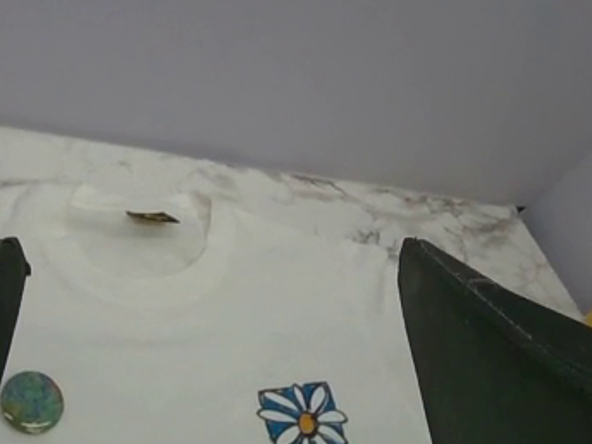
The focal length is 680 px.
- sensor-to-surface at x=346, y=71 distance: 27in.
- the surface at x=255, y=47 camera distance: 24in.
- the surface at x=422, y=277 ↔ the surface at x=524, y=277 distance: 32in.
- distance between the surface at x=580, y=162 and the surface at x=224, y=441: 28in.
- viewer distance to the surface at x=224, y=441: 20in.
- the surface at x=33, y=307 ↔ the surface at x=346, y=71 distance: 15in.
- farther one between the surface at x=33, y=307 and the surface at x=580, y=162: The surface at x=580, y=162.
